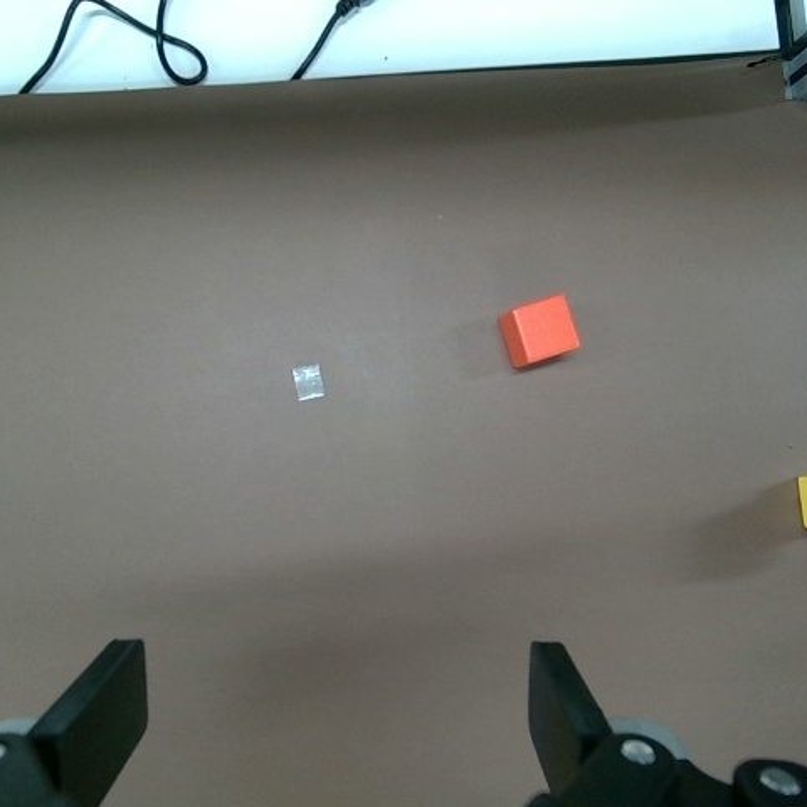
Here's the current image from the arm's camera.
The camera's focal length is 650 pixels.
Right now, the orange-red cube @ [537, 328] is 44.4 cm from the gripper tips.
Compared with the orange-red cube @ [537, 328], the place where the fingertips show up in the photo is lower.
